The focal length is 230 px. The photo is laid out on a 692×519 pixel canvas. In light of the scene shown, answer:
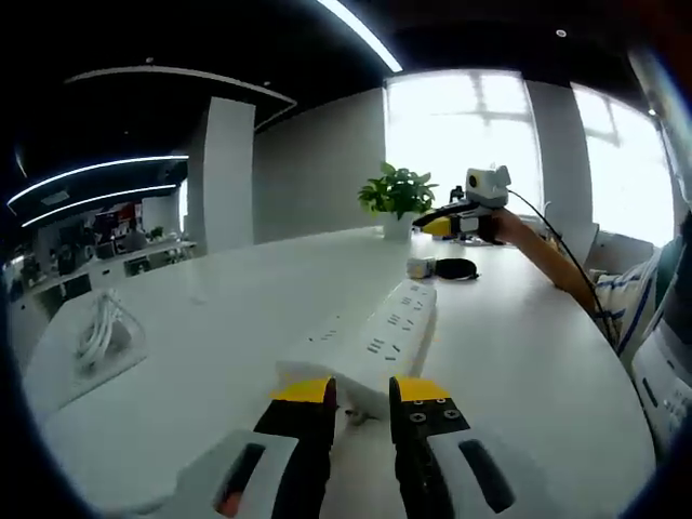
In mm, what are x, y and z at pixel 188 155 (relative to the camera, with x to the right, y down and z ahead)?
(-2408, -1623, 2313)

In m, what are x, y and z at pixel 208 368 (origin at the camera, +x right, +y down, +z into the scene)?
(-0.145, 0.098, 0.173)

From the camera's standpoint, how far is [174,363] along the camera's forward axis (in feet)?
0.55

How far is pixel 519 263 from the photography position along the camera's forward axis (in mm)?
527

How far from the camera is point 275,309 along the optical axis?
318 mm

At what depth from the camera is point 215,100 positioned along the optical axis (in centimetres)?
201.8

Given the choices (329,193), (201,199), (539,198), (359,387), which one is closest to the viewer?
(359,387)

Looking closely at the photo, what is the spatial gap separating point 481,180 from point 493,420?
0.36 m

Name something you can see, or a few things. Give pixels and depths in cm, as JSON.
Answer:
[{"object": "small dark charger", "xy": [446, 267], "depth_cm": 45.9}, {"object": "potted plant", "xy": [397, 197], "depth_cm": 97.8}]

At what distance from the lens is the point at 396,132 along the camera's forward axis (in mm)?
2518

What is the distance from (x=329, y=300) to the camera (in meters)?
0.35

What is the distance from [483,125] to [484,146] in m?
0.27

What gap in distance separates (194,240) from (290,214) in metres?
1.59

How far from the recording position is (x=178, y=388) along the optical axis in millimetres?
135

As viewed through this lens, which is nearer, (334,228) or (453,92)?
(453,92)

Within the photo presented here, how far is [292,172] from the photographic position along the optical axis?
334.9cm

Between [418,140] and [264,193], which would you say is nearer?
[418,140]
